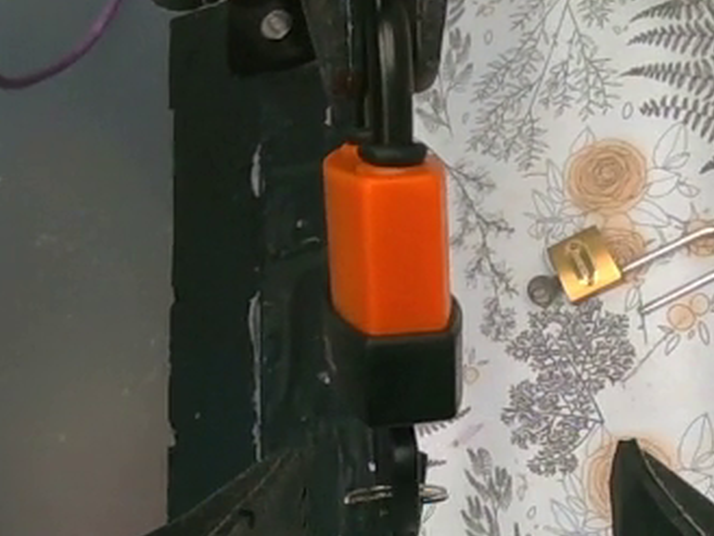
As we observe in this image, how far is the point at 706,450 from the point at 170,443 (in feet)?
0.905

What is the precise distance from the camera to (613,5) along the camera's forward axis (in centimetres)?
43.7

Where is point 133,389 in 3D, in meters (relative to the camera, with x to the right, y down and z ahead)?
(-0.123, 0.068, 0.486)

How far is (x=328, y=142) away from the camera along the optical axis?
48.6cm

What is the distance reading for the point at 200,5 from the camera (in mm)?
557

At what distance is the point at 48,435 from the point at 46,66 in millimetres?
248

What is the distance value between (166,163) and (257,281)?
0.105 m

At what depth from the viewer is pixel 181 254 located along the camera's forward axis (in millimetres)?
501

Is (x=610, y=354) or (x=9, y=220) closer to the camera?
(x=610, y=354)

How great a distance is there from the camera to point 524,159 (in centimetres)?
42.9

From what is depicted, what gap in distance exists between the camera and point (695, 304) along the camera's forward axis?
369 millimetres

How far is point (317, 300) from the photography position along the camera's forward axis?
455mm

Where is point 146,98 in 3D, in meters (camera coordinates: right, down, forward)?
(-0.126, -0.101, 0.553)

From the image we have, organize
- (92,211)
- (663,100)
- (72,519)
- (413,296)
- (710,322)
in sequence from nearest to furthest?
(413,296) → (710,322) → (663,100) → (72,519) → (92,211)

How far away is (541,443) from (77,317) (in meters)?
0.288

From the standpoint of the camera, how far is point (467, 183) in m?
0.438

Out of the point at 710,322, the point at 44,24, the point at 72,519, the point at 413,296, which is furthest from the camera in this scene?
the point at 44,24

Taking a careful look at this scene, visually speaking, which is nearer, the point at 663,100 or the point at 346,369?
the point at 346,369

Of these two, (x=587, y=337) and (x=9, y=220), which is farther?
(x=9, y=220)

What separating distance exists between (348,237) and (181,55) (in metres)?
0.443

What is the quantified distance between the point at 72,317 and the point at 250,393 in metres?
0.135

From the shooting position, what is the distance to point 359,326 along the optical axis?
0.139 metres

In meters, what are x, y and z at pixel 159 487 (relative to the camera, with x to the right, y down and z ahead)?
(-0.104, 0.117, 0.458)
